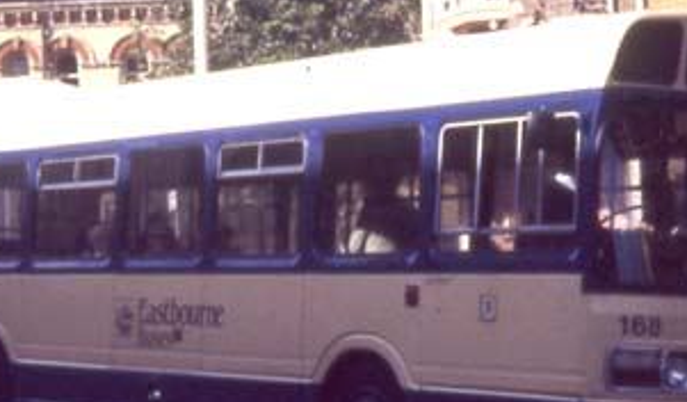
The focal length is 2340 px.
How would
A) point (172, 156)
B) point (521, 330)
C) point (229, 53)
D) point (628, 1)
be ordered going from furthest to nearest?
point (229, 53) > point (628, 1) > point (172, 156) > point (521, 330)

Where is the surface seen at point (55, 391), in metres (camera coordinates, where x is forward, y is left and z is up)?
(18.79, 2.31, -1.54)

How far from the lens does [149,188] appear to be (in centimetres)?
1767

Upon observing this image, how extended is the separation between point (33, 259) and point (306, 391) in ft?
13.8

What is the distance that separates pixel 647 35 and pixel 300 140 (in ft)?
10.8

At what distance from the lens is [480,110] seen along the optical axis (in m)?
14.3

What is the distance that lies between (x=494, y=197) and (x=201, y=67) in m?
13.0

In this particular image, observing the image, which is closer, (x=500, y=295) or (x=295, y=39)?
(x=500, y=295)

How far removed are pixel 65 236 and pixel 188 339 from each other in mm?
2191

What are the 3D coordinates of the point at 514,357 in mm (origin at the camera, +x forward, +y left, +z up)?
(13712, -993, -907)

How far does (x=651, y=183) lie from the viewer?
13.3 meters

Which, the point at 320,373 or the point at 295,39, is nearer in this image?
the point at 320,373

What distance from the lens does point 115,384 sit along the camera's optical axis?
18.0 m

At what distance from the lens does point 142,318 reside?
1762 centimetres

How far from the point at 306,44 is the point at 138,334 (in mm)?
39099

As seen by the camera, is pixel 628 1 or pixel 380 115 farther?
pixel 628 1

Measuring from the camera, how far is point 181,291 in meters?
17.2

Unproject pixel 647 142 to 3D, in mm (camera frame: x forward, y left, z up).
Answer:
(13360, -1718, 332)

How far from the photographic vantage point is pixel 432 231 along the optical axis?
47.8ft

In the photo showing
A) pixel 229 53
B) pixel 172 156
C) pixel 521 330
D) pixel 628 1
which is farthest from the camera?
pixel 229 53

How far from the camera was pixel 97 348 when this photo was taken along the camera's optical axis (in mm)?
18214

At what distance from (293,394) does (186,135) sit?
2367 mm

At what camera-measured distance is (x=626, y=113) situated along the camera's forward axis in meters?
13.3
